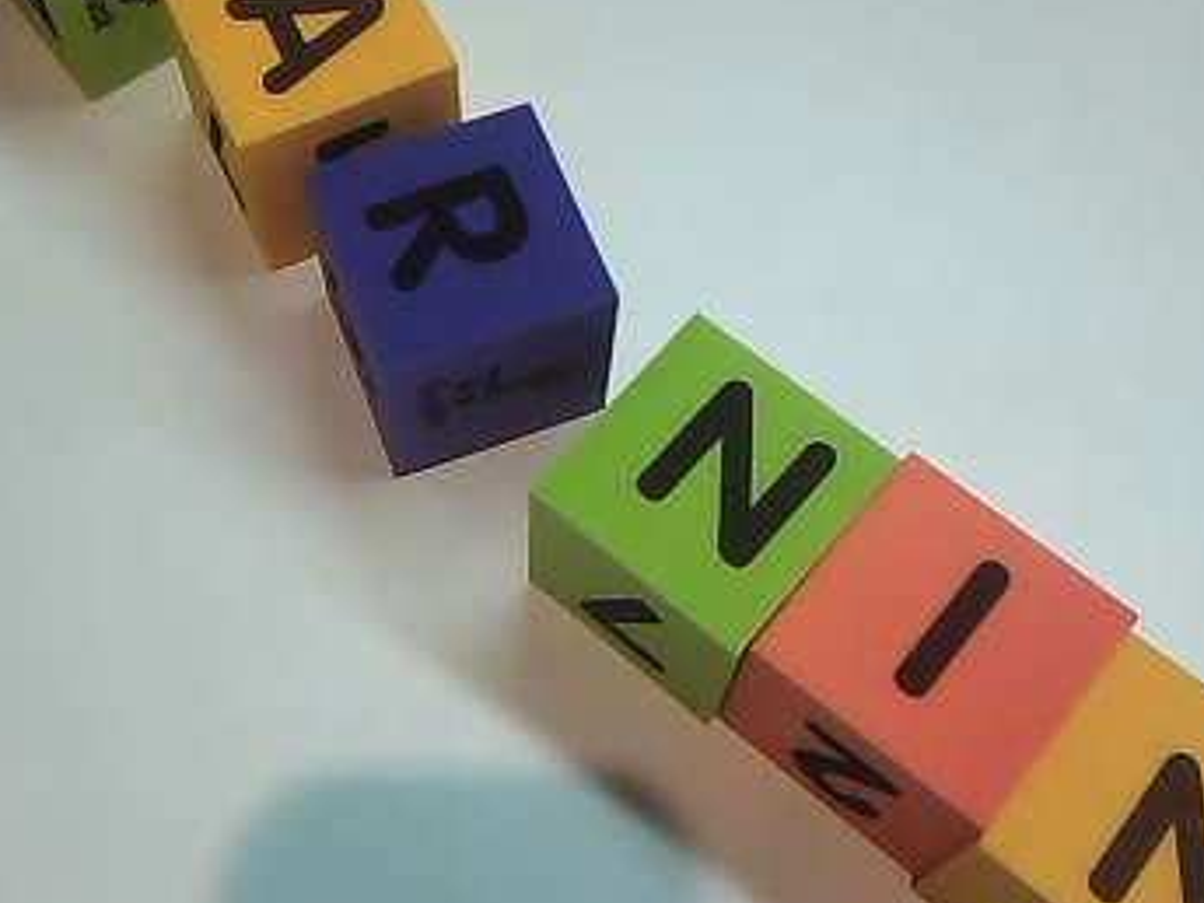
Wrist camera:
To pick up the blue block seen at (470, 281), how wide is it across (millimetres)?
Answer:
52
Distance of the blue block seen at (470, 281) relative to the yellow block seen at (1170, 848) (millimetres)?
Answer:
164
Quick one: depth of the blue block seen at (470, 281) (millimetres)?
Answer:
315
